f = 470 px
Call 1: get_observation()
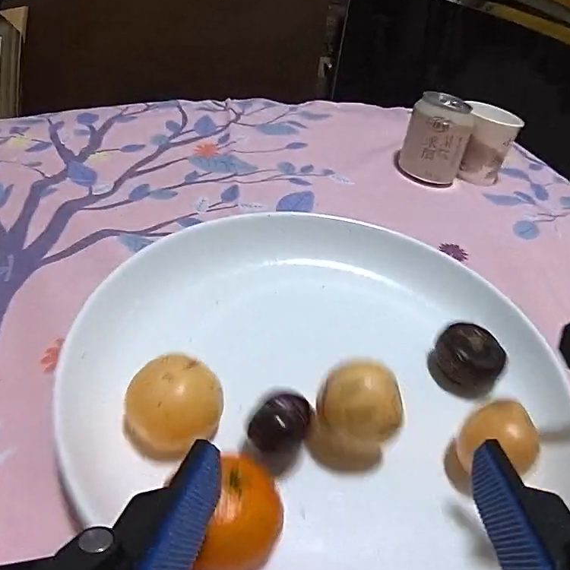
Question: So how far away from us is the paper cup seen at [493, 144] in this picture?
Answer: approx. 46.8 cm

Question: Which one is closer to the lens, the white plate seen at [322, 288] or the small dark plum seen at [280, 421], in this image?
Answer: the small dark plum

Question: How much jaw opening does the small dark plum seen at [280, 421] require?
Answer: approx. 2.8 cm

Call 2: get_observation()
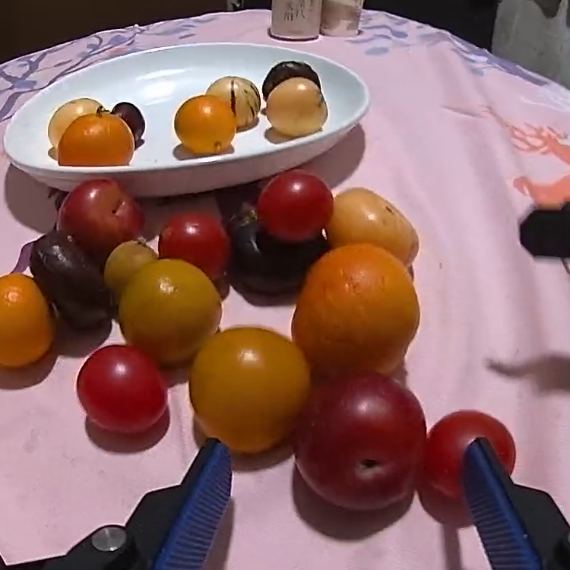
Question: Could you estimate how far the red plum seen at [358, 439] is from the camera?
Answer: approx. 11.8 cm

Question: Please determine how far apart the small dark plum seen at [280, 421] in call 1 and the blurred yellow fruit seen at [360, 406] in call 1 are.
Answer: approx. 3.3 cm

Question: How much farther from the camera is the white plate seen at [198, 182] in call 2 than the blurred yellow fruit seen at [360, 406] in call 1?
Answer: 2.9 cm

